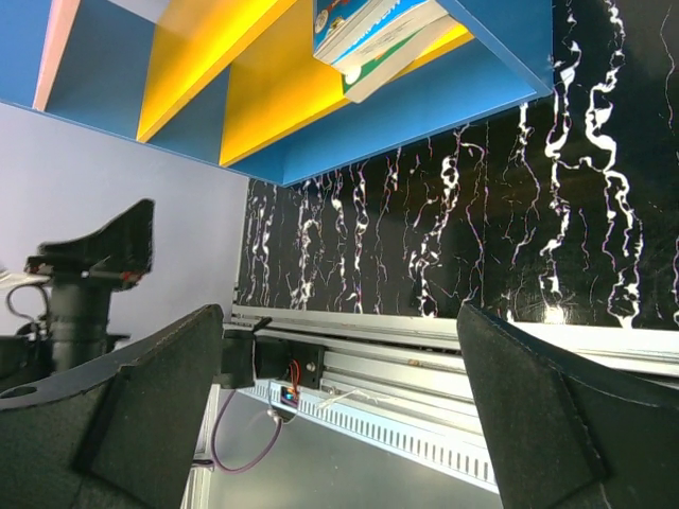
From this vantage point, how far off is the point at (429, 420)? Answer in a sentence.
From the lens, the point at (429, 420) is about 485 millimeters away.

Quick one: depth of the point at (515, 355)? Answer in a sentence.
The distance between the camera and the point at (515, 355) comes out to 102 millimeters.

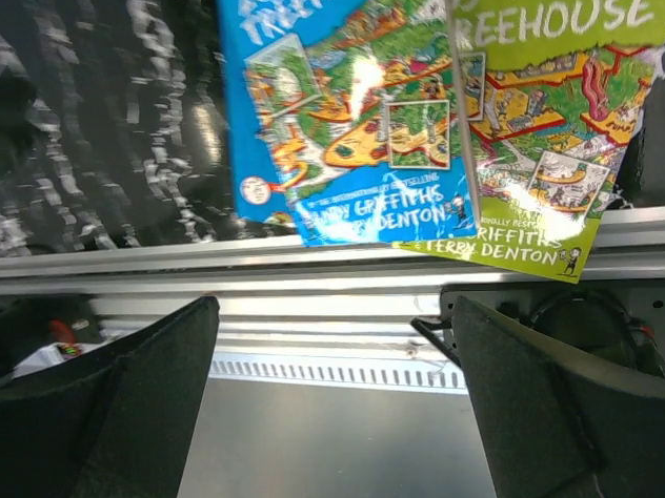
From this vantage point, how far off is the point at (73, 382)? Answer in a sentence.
From the lens, the point at (73, 382) is about 75 millimeters away.

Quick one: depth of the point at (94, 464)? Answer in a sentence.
The distance between the camera and the point at (94, 464) comes out to 75 millimeters.

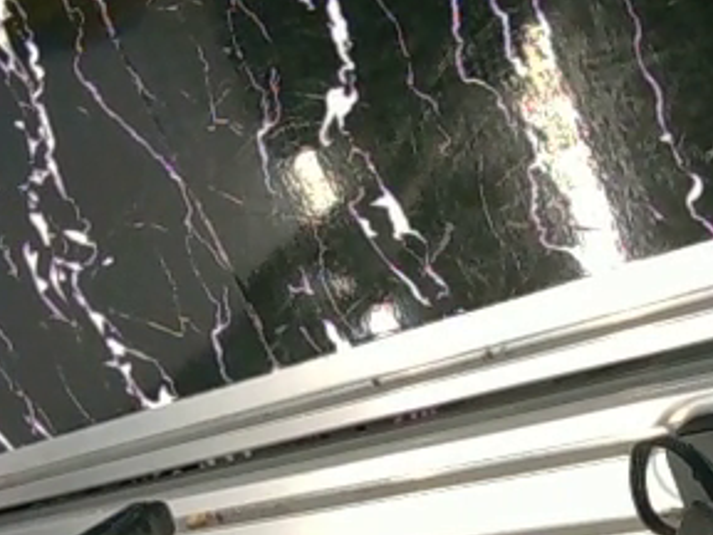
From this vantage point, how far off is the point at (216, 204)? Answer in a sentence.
From the lens, the point at (216, 204) is about 364 millimeters away.

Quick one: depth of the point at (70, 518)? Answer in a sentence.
The distance between the camera and the point at (70, 518) comes out to 490 millimeters.

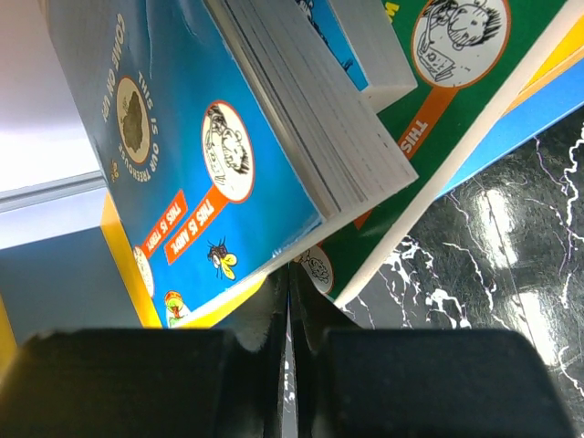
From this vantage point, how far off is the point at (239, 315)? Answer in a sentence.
From the lens, the point at (239, 315) is about 90 millimeters away.

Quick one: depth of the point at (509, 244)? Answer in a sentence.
The distance between the camera and the point at (509, 244) comes out to 258 millimeters.

